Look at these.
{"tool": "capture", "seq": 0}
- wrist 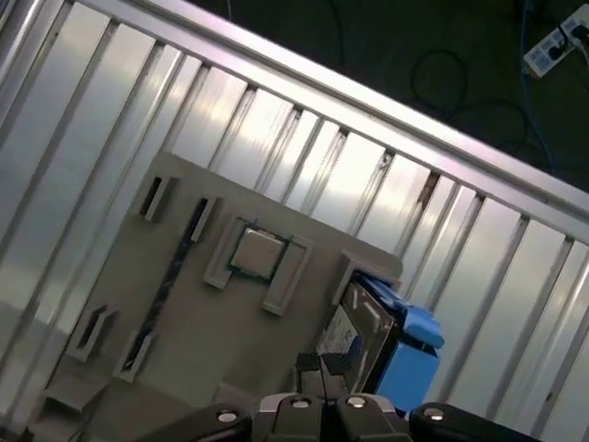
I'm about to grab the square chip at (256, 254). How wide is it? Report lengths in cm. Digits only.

3.2

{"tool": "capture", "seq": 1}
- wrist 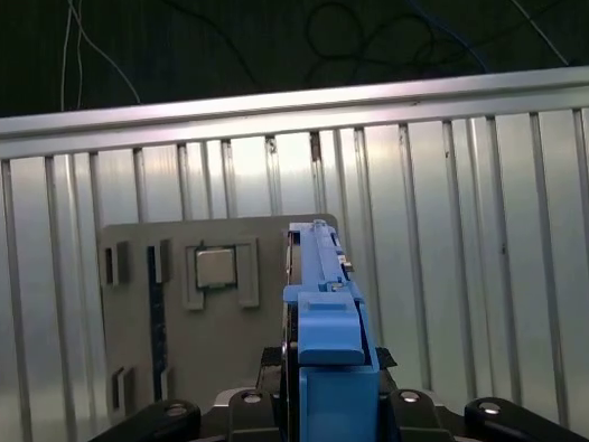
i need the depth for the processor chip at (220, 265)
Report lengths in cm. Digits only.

37.9

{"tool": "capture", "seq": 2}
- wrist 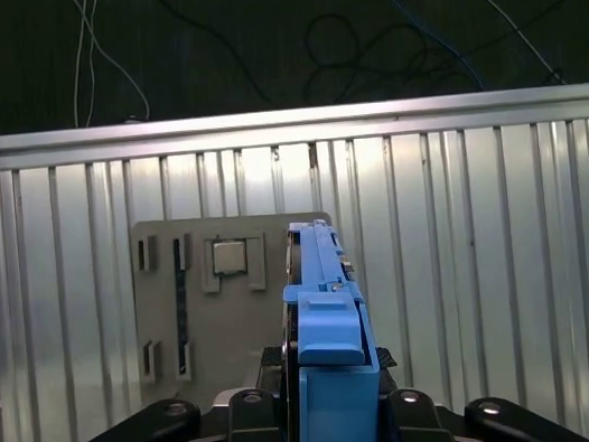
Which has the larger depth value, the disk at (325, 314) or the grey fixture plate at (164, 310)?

grey fixture plate

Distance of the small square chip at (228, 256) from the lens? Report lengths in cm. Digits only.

45.5

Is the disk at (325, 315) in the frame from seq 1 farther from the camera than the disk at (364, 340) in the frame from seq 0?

nope

